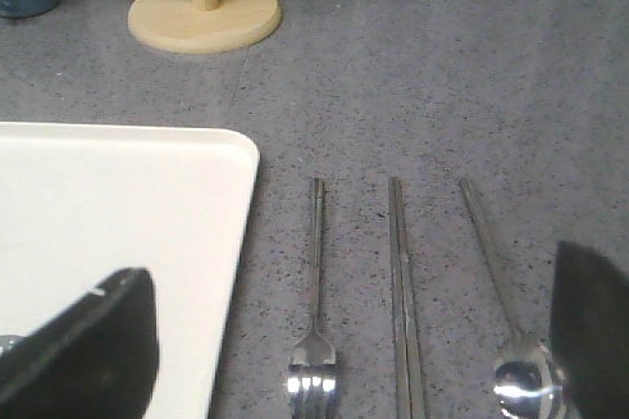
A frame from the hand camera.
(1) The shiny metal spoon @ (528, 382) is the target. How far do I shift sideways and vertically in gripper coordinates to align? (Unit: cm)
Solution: right: 8.9 cm; down: 16.3 cm
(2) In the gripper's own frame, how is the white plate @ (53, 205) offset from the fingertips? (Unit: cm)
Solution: left: 19.8 cm; down: 11.8 cm; forward: 27.6 cm
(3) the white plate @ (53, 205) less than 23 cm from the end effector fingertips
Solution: no
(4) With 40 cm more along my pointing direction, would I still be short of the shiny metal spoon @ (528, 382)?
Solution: no
